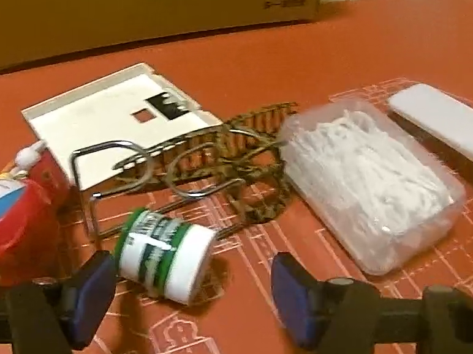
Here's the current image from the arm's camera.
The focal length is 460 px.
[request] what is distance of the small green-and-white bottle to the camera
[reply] 16.4 cm.
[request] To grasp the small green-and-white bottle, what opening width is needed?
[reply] 3.5 cm.
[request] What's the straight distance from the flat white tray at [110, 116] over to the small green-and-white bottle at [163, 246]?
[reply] 12.6 cm.
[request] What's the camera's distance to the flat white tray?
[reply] 27.1 cm.
